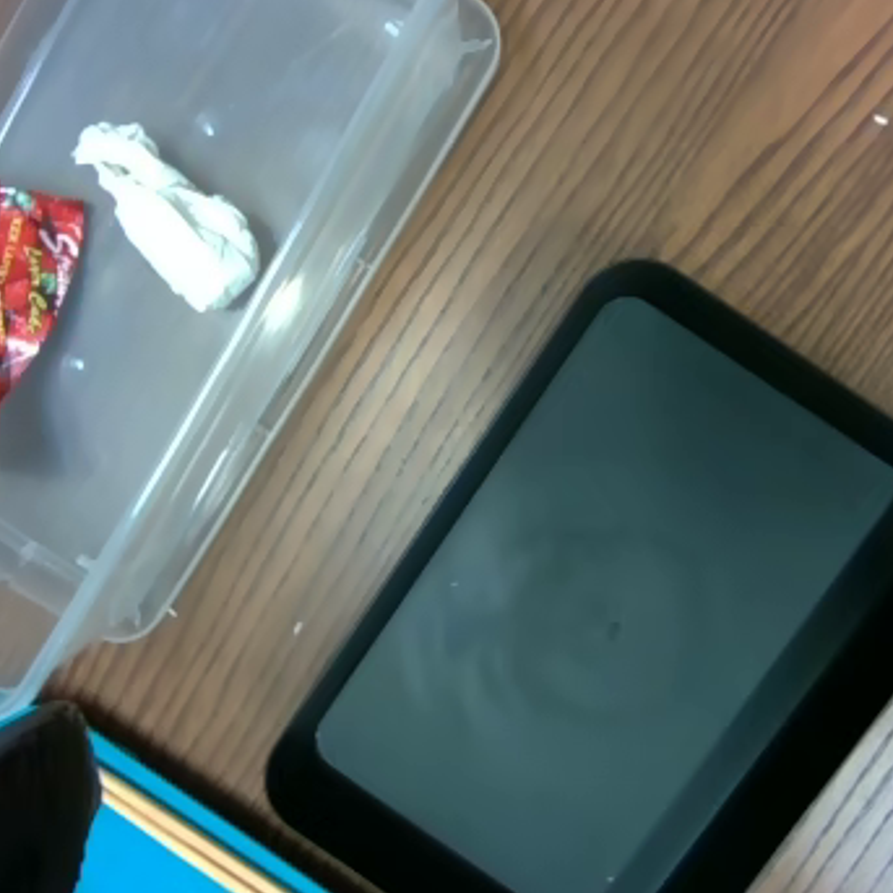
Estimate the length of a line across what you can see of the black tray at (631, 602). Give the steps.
True size ≈ 20.5 cm
Edges: (432, 514), (826, 782)
Size in pixels = √((826 - 432)² + (782 - 514)²) = 477 px
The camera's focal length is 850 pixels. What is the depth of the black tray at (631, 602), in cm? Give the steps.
Distance from the camera = focal length × true size / size in pixels = 850 × 20.5 / 477 = 36.5 cm
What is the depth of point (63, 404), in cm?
38.0
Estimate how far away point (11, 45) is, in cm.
36.6
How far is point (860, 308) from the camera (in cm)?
35.0
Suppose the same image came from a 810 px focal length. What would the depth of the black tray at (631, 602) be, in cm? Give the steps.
Distance from the camera = focal length × true size / size in pixels = 810 × 20.5 / 477 = 34.8 cm
